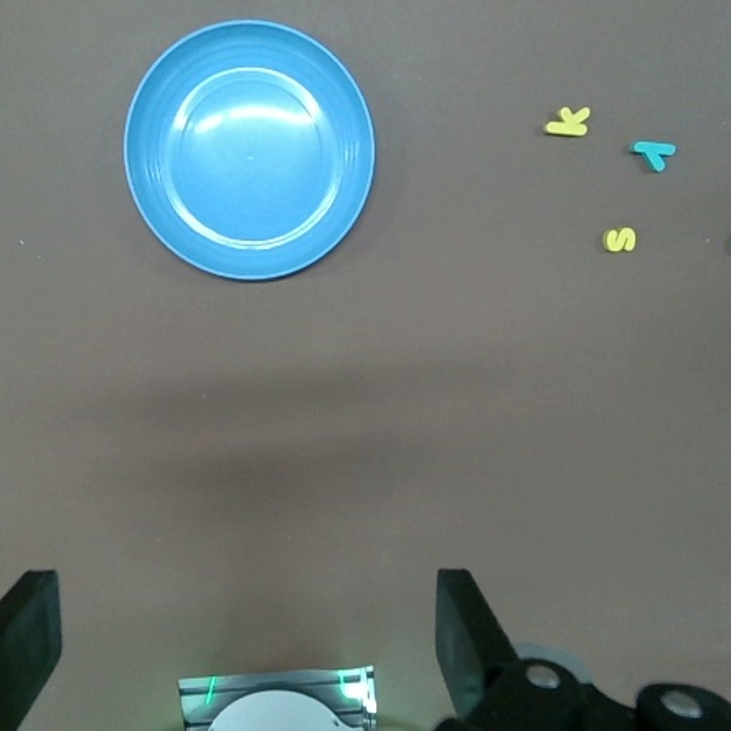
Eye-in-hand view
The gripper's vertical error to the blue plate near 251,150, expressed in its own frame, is 19 cm up.
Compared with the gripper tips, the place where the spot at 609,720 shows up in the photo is lower.
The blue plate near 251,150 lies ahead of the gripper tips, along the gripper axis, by 37 cm.
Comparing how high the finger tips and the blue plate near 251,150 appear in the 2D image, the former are lower.
